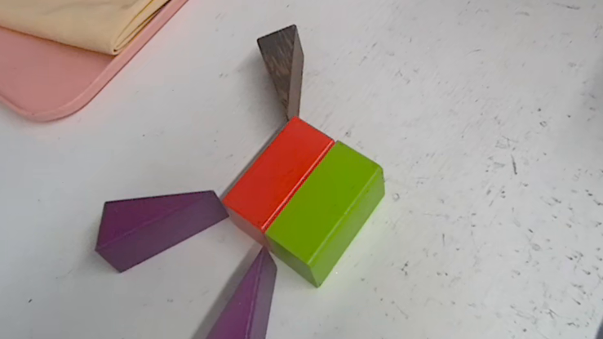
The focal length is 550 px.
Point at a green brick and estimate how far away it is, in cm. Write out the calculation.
Location: (332, 204)
Edge pixels: (289, 264), (366, 158)
Span in the image = √((366 - 289)² + (264 - 158)²) = 131 px
Physical span ≈ 6.3 cm
Distance from the camera = focal length × physical span / span in the image = 550 × 6.3 / 131 = 26.5 cm
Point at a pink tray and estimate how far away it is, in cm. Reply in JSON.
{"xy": [44, 78], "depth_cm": 37.4}
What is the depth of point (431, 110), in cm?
33.0
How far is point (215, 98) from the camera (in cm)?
35.4
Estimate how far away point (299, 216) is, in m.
0.271
